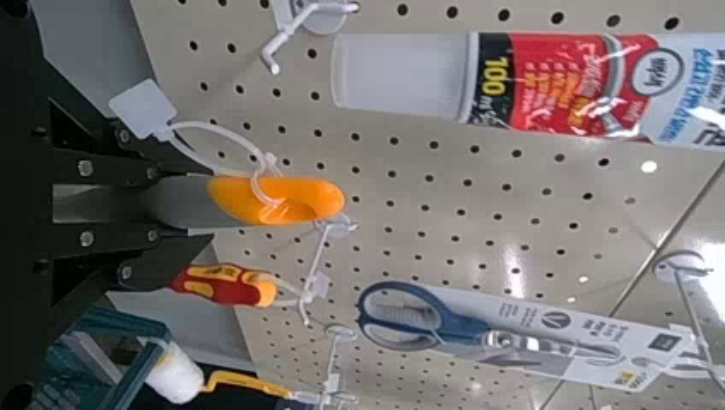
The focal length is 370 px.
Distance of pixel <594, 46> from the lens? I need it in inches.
5.0

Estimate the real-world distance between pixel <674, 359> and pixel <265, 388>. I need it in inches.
14.0

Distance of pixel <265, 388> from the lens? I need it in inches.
15.5

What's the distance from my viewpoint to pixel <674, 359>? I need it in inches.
9.2

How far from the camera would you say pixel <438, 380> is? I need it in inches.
18.6

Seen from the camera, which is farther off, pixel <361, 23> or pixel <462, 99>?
pixel <361, 23>

